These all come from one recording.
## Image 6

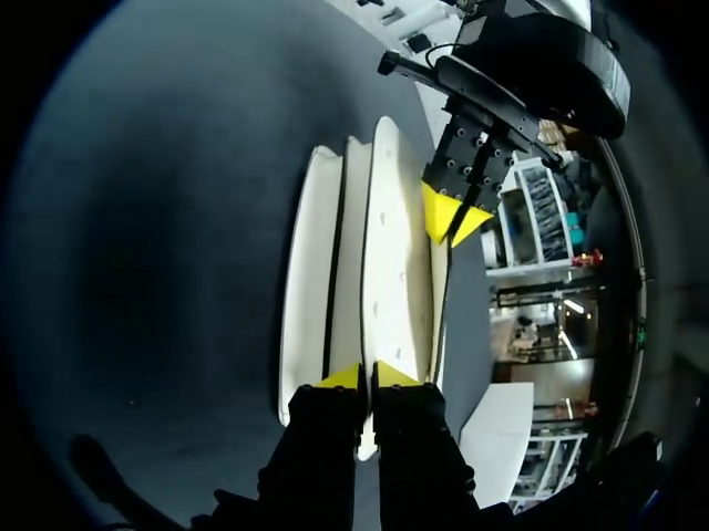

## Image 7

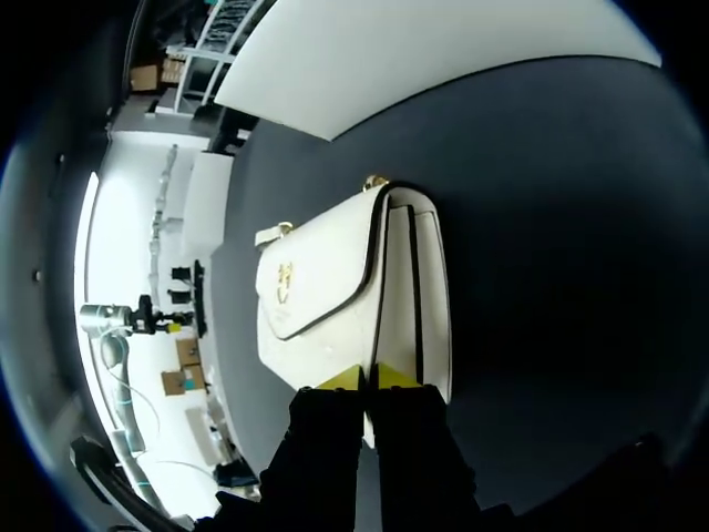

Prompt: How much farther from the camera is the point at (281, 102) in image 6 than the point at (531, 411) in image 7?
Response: 43 mm

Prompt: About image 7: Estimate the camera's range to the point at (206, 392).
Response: approx. 2272 mm

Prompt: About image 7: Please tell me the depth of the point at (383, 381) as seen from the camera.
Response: approx. 93 mm

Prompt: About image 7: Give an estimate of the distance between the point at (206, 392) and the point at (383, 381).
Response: approx. 3357 mm

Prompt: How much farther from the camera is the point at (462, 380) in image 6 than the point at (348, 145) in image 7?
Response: 156 mm

